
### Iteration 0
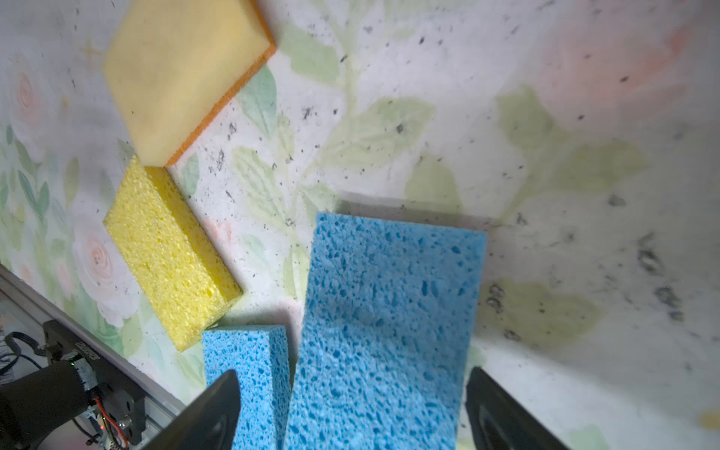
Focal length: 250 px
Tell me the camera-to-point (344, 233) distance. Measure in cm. about 11.4 centimetres
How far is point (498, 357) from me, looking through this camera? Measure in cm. about 11.7 centimetres

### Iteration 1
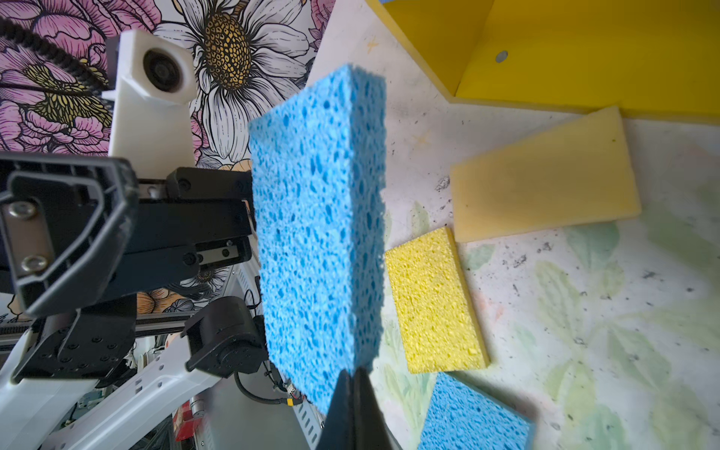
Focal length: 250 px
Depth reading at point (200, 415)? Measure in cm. about 64.6 centimetres
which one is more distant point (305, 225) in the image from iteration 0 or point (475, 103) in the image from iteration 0 point (305, 225) in the image from iteration 0
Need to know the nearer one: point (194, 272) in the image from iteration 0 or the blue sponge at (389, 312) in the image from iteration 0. the blue sponge at (389, 312) in the image from iteration 0

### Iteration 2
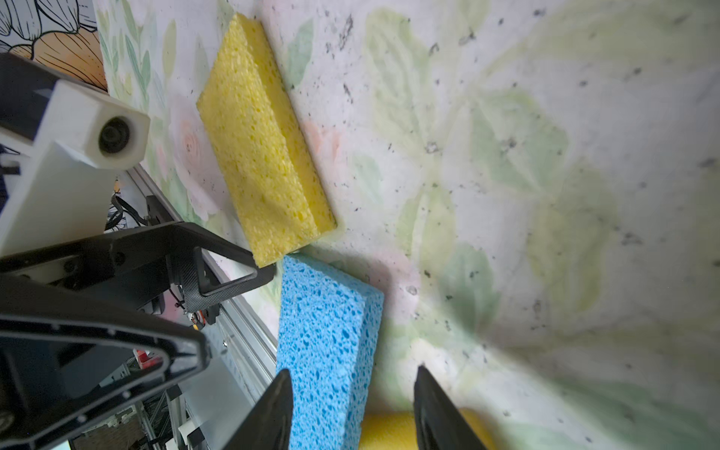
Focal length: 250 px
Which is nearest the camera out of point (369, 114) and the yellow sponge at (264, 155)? point (369, 114)
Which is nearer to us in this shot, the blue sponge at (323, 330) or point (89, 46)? the blue sponge at (323, 330)
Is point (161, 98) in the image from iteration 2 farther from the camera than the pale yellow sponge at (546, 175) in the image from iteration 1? yes
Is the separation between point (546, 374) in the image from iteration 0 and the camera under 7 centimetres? no
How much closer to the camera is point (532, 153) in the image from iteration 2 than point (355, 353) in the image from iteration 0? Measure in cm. 2.8 centimetres
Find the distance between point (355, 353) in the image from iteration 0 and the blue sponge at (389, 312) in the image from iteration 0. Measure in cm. about 2.3 centimetres
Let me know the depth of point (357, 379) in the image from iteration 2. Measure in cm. about 12.3 centimetres
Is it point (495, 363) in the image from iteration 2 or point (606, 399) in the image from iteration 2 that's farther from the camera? point (495, 363) in the image from iteration 2
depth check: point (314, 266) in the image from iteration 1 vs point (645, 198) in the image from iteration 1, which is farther point (645, 198) in the image from iteration 1
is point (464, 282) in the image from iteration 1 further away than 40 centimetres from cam no
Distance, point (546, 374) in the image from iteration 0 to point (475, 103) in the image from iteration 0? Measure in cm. about 11.3 centimetres
